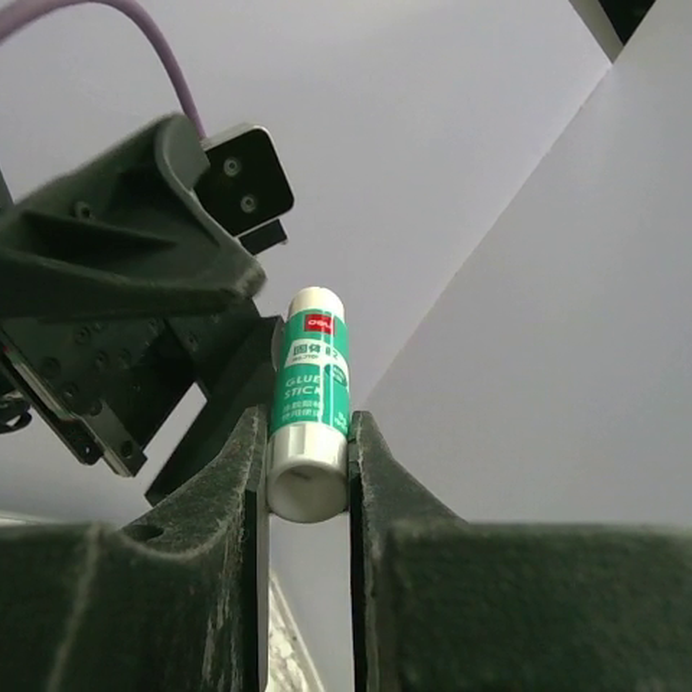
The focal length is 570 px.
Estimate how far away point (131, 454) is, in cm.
19.8
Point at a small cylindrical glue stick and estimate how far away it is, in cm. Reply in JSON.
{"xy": [310, 421], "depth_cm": 12.3}
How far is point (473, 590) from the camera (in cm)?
3.1
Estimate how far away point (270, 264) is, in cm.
73.4
